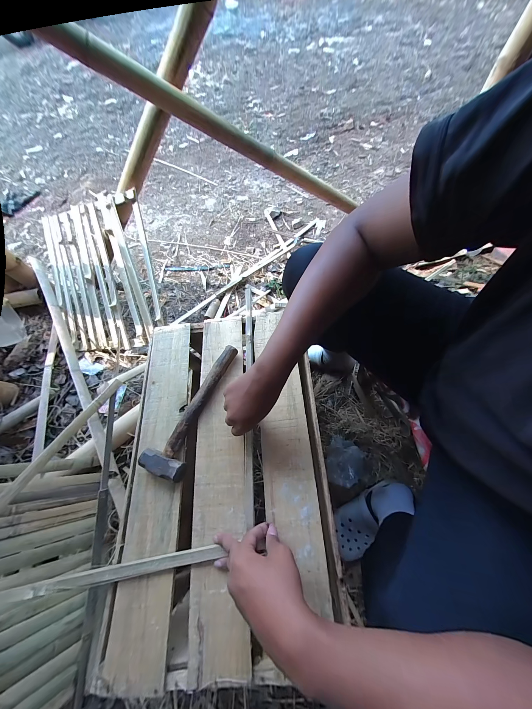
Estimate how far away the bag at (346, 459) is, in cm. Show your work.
Edges: (339, 435), (339, 486)
Real span parallel to the image plane: about 14.6 cm
Apparent span = 486 - 435 = 51 px
Focal length: about 230 px
Distance = focal length * real span / apparent span = 230 * 14.6 / 51 = 65.8 cm
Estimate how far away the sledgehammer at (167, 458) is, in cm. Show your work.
Edges: (227, 345), (168, 480)
Real span parallel to the image plane: about 29.3 cm
Apparent span = sqrt((227 - 168)^2 + (480 - 345)^2) = 147 px
Distance = focal length * real span / apparent span = 230 * 29.3 / 147 = 45.8 cm
